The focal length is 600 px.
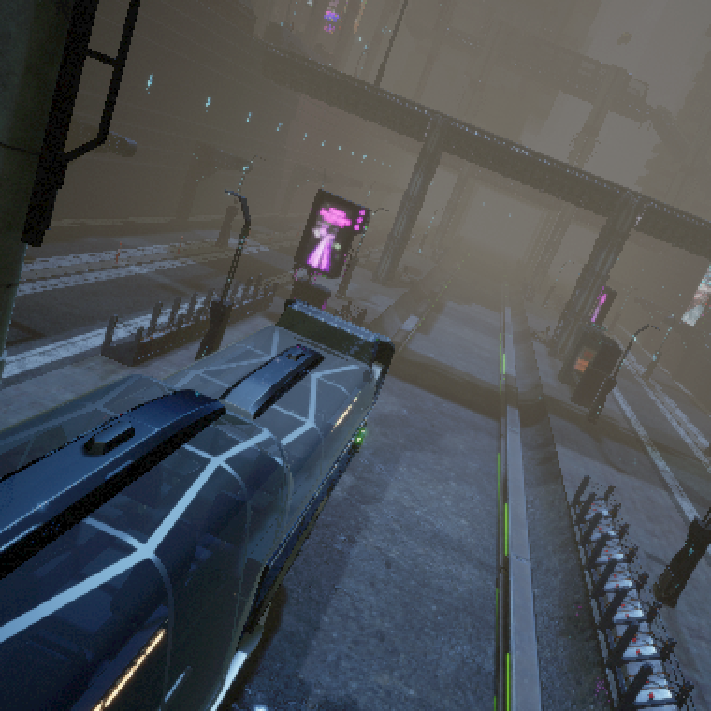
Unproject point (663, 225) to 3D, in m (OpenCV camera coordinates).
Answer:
(19.91, -8.43, 36.47)

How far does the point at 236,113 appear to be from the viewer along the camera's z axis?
133 feet

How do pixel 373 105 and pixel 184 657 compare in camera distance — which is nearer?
pixel 184 657

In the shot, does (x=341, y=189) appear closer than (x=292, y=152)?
No

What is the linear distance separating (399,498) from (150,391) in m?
7.89

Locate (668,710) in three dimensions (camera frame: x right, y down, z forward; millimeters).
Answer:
(6054, 6793, 11185)

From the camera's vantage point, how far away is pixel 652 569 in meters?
17.5

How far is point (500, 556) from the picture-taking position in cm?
1709

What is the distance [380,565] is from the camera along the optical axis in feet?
50.2

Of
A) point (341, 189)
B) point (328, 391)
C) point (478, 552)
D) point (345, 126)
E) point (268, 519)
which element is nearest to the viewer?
point (268, 519)

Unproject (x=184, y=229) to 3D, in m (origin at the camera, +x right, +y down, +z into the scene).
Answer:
(-9.95, -7.58, 36.51)

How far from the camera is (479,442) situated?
24.9 metres

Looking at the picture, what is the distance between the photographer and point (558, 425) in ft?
89.0

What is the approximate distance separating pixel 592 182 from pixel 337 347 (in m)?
30.9

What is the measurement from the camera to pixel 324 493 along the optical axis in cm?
1042

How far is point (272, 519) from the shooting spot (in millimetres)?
9310

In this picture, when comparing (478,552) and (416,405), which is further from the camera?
(416,405)

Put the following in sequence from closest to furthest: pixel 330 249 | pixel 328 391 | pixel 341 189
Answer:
pixel 328 391, pixel 330 249, pixel 341 189

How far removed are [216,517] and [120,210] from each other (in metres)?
29.5

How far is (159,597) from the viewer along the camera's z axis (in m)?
6.01

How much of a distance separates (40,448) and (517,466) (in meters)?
15.5

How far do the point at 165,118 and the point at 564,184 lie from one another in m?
24.2

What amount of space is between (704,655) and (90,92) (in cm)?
3109
